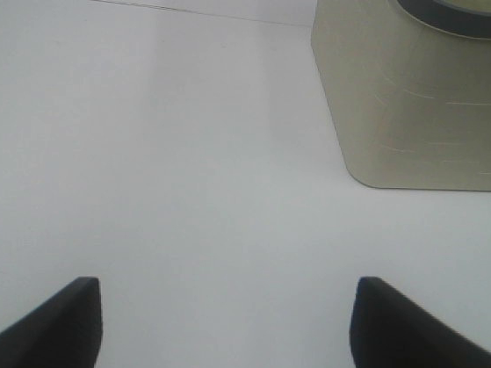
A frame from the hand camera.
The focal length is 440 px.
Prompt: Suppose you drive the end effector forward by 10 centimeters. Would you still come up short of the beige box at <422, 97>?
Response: yes

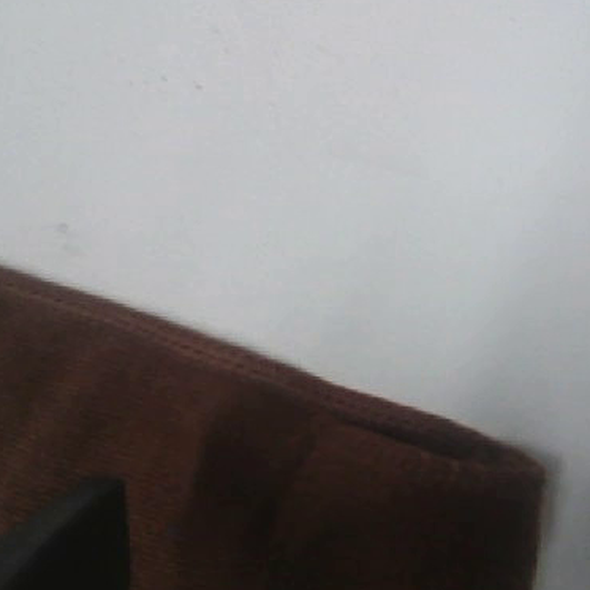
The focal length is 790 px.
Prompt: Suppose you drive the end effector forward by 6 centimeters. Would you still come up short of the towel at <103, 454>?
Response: no

